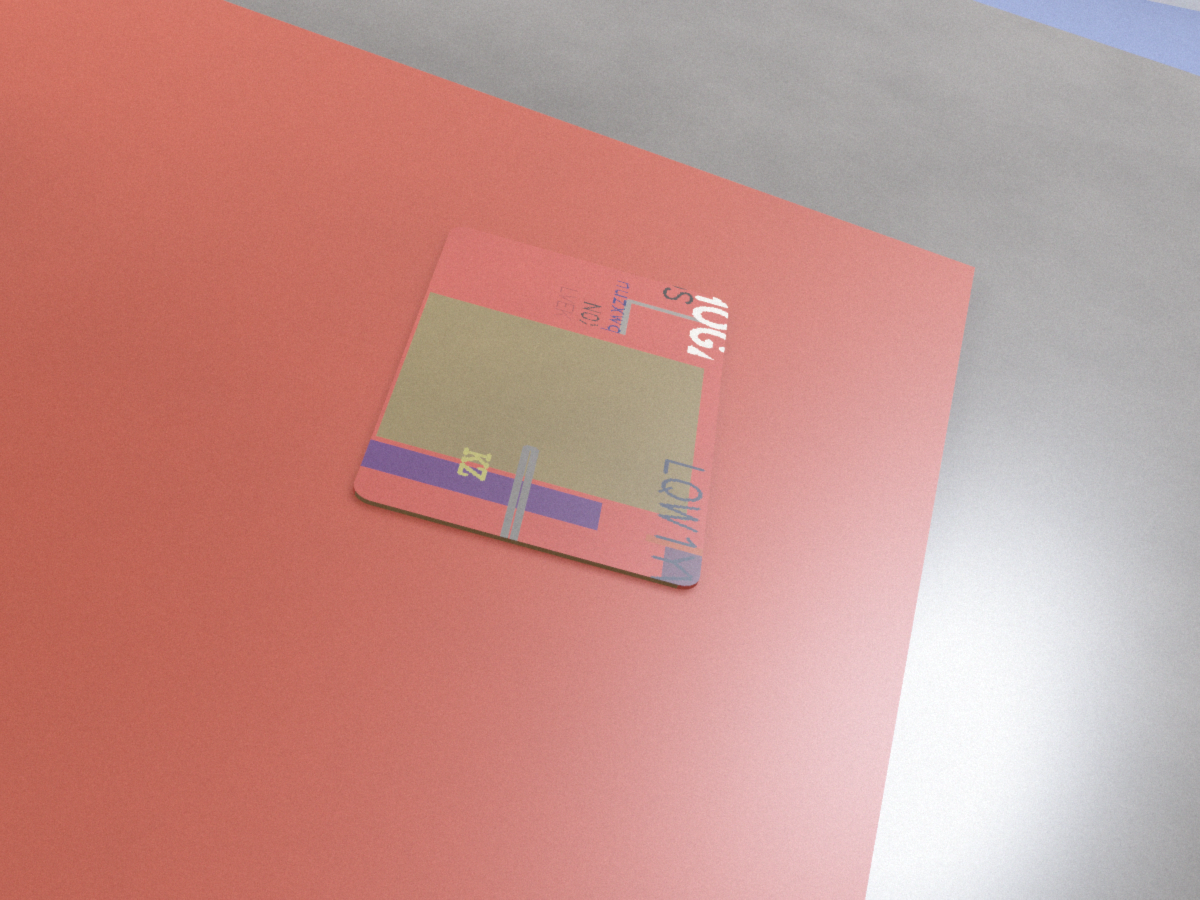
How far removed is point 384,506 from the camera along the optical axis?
10.58 inches

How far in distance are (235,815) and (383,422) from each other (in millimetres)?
83

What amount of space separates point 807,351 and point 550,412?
61 mm

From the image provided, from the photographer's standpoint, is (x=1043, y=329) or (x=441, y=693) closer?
(x=441, y=693)

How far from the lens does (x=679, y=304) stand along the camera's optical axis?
0.336 metres

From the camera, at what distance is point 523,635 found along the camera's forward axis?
10.04 inches

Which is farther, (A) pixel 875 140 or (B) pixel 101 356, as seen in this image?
(A) pixel 875 140

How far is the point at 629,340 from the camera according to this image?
32.2cm

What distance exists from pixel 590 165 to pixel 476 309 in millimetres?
68

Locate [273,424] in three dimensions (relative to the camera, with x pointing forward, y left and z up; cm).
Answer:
(27.8, 5.0, 0.4)

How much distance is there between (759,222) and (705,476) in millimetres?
93

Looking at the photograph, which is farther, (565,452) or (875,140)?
(875,140)

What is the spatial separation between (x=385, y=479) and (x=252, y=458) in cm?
2.0

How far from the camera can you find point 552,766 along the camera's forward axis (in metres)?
0.236

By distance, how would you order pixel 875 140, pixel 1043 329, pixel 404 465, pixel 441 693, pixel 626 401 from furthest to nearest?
pixel 875 140, pixel 1043 329, pixel 626 401, pixel 404 465, pixel 441 693

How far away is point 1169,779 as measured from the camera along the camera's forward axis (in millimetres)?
270

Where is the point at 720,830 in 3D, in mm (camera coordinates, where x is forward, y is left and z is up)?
(235, -16, -49)

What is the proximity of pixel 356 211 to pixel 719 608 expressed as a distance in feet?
0.369

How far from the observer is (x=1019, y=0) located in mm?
3313

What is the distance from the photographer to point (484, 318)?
0.315m

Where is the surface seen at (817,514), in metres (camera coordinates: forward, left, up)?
(0.296, -0.036, -0.011)

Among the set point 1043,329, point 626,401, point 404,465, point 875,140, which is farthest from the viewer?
point 875,140

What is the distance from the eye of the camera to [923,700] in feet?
0.885
